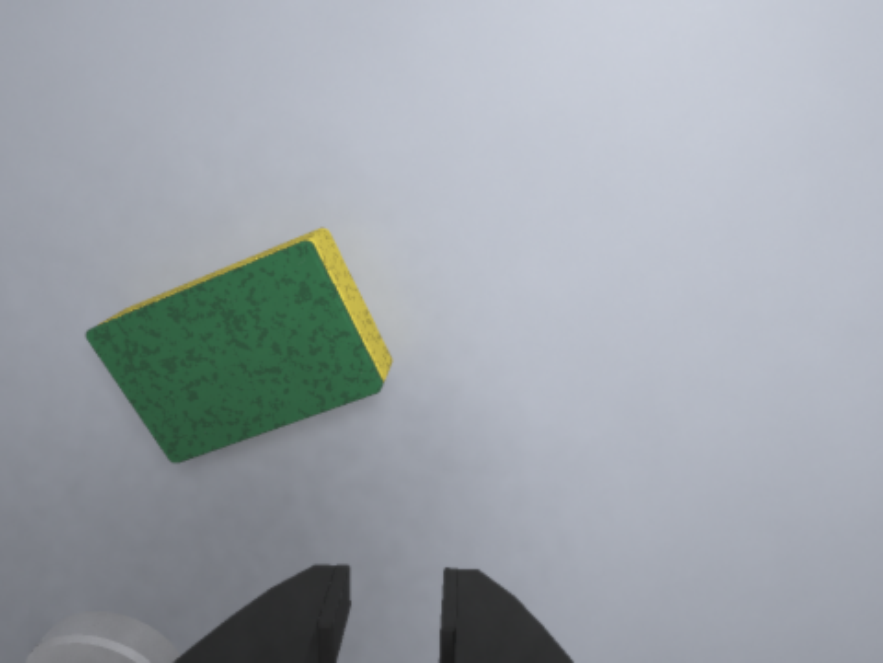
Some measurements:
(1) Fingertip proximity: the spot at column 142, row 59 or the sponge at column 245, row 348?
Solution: the sponge at column 245, row 348
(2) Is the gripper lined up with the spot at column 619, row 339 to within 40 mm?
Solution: no
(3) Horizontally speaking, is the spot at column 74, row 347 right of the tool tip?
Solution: no
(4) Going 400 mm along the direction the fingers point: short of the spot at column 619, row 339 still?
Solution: no
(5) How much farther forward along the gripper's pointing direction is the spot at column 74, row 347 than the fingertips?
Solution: 196 mm
